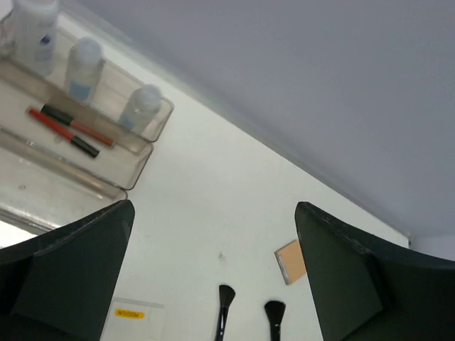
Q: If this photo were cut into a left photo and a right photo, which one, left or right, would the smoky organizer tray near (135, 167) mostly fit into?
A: Left.
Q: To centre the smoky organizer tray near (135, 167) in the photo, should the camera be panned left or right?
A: Left.
